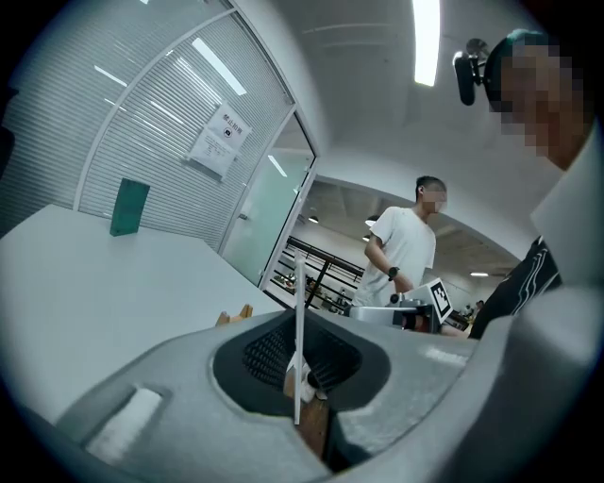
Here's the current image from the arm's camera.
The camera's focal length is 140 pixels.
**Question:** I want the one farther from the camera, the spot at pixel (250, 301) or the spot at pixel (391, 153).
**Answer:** the spot at pixel (391, 153)

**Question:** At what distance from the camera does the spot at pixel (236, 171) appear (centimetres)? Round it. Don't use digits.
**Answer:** one hundred seven centimetres

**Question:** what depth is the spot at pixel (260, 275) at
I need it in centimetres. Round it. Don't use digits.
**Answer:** two hundred thirteen centimetres

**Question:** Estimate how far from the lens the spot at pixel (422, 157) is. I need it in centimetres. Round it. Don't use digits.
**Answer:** one hundred sixty-four centimetres

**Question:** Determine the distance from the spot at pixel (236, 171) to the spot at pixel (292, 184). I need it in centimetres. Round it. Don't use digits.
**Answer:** one hundred fifteen centimetres

